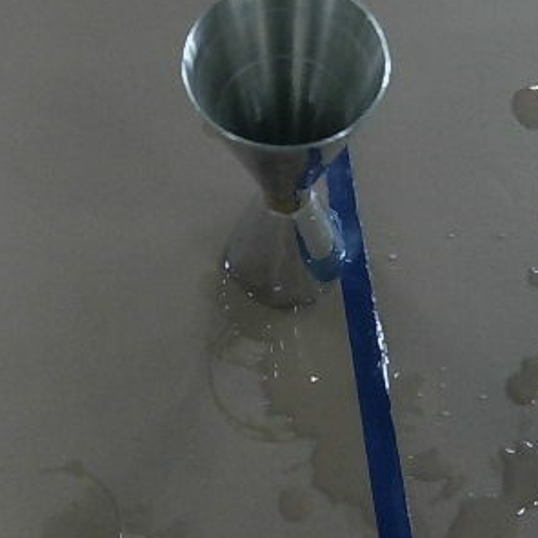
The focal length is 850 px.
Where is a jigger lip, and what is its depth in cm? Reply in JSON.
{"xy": [320, 144], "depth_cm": 19.0}
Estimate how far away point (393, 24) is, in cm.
34.3
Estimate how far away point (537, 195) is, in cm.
31.2
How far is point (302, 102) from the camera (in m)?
0.23
